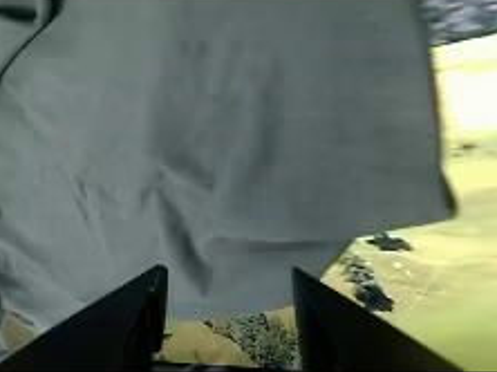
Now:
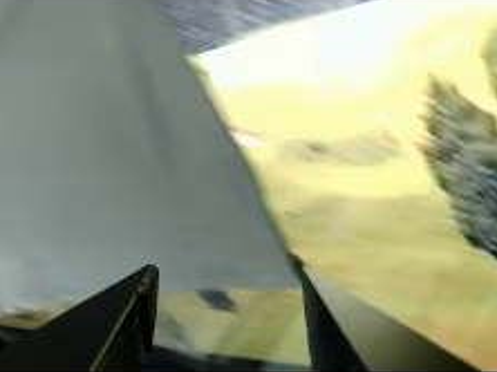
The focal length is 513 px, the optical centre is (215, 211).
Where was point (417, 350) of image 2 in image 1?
on the gripper
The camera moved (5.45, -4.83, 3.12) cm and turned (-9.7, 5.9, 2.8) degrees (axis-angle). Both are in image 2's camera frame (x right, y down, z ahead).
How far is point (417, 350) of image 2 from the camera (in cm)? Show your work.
Match in image 1: it moves with the camera, so can't triangulate
Depth by eye ≈ 7.5 cm
